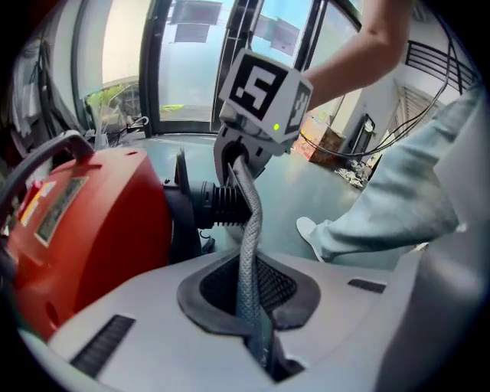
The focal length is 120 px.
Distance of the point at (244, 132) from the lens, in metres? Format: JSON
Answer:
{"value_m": 0.139}
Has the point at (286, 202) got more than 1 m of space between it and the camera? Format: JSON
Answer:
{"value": false}
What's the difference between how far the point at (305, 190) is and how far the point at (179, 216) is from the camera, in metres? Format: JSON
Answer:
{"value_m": 0.617}
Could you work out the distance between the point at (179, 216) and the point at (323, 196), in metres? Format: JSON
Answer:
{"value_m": 0.873}
